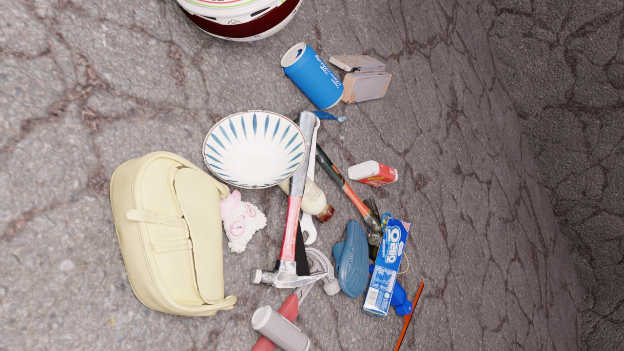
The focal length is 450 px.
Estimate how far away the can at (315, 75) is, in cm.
99.9
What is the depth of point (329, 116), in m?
1.062
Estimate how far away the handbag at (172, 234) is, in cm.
63.9
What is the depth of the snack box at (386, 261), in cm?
103.4
